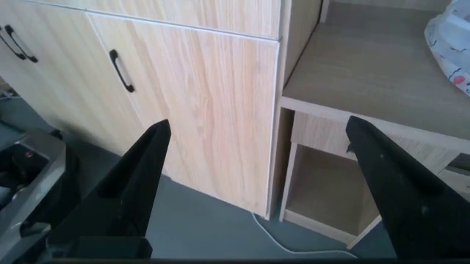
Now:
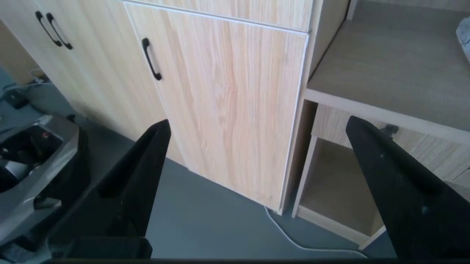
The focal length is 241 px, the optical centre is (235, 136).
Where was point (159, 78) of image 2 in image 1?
[132, 90]
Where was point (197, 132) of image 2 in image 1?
[177, 143]
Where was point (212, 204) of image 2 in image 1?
[198, 214]
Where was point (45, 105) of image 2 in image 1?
[16, 120]
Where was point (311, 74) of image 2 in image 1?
[286, 80]
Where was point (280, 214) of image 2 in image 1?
[267, 219]
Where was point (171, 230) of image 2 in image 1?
[157, 244]
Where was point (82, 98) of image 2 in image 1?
[55, 112]
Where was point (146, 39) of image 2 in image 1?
[114, 51]
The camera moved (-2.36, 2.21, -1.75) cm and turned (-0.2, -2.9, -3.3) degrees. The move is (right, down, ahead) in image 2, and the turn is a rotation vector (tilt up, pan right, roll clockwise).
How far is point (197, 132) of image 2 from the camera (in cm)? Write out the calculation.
Same point in image 1: (177, 143)
Lens distortion: small
Without the rotation = (177, 143) rotated by (0.2, 2.9, 3.3) degrees = (189, 139)
Shift in x = 189 - 197 = -8 px, too small to triangulate
Depth ≈ 78.5 cm
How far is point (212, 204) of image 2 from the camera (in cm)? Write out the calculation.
Same point in image 1: (198, 214)
Lens distortion: small
Without the rotation = (198, 214) rotated by (0.2, 2.9, 3.3) degrees = (206, 211)
Shift in y = 211 - 204 = 7 px, too small to triangulate
Depth ≈ 105.2 cm
